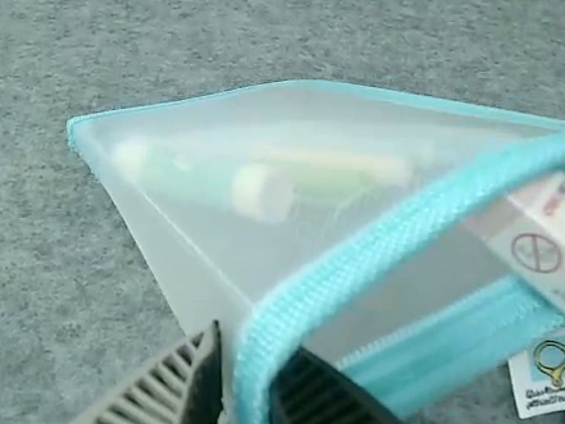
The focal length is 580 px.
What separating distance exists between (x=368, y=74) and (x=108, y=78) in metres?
0.147

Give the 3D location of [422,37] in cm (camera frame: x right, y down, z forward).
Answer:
(8.8, -10.9, 37.1)

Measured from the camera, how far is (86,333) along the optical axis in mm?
220

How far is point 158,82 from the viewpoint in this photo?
0.325 meters

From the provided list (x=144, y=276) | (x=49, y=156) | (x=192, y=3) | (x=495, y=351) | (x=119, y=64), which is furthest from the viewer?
(x=192, y=3)

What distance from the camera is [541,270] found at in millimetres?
122

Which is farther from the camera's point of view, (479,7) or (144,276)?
(479,7)

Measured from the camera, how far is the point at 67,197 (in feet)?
0.870

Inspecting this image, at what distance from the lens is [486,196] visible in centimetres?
11.2

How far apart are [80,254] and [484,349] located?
0.567ft

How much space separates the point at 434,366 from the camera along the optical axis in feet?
0.440

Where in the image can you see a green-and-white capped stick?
(227, 181)

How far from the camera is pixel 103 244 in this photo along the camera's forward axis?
24.9 cm

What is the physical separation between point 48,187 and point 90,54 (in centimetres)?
10.5

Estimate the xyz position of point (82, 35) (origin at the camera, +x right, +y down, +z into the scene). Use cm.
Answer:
(-11.7, -10.3, 35.0)

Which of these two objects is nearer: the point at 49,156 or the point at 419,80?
the point at 49,156

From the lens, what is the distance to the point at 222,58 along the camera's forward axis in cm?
34.4

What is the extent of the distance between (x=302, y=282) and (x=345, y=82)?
24.8 cm

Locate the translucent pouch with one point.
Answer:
(304,223)
